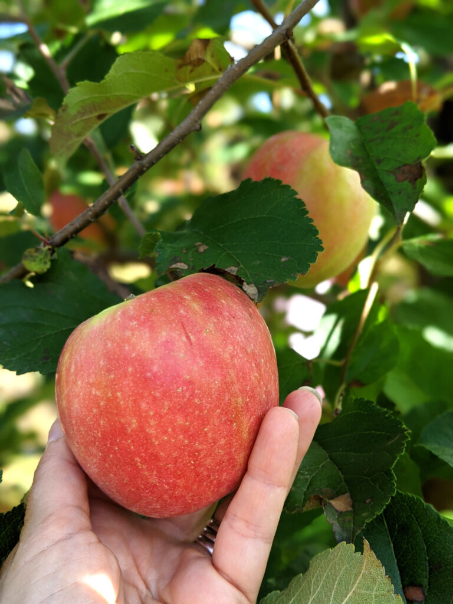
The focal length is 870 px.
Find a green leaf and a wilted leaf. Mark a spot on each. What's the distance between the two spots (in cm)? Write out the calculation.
Green leaf: pixel (133, 88), depth ≈ 34.7 cm
Wilted leaf: pixel (245, 237), depth ≈ 33.4 cm
Gap across the image ≈ 7.5 cm
Depth gap = 34.7 - 33.4 = 1.3 cm
Distance = √(gap across the image² + depth gap²) = √(7.5² + 1.3²) = 7.6 cm
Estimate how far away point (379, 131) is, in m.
0.353
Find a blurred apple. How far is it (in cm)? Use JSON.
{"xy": [319, 197], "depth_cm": 38.2}
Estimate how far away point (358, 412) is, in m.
0.344
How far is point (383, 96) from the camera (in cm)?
48.7
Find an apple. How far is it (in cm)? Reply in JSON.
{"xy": [168, 394], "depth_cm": 30.2}
